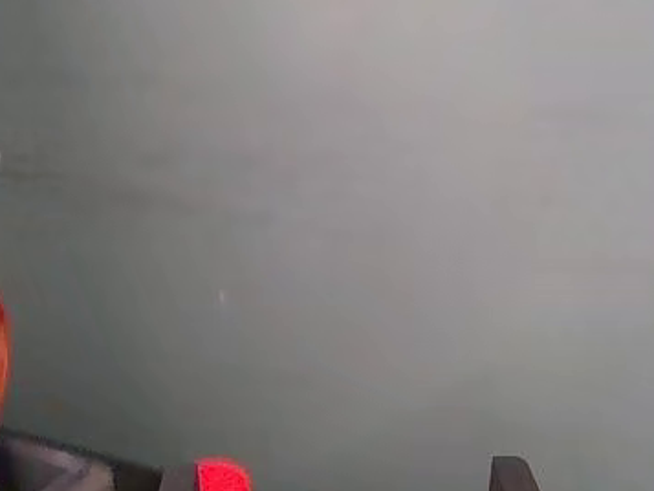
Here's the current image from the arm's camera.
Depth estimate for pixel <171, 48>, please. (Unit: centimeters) around 80.1 centimeters
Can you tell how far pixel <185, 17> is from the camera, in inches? around 30.9 inches
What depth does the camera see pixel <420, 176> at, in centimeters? around 76.3 centimeters
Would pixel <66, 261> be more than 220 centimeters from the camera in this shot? no
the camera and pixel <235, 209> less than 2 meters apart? yes
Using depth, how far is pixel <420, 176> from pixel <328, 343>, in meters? around 0.229 meters
